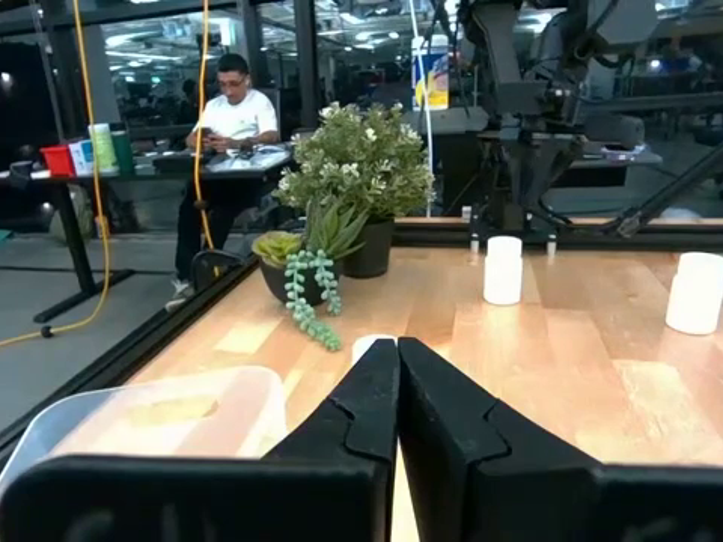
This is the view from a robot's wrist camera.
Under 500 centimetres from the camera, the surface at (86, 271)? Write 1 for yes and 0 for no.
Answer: 1
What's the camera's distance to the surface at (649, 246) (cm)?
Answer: ~69 centimetres.
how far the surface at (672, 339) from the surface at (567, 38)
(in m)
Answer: ~0.32 metres.
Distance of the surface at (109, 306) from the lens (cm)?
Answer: ~270 centimetres.
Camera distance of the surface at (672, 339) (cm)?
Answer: ~47 centimetres.
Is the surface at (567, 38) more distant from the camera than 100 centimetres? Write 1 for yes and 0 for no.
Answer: 0
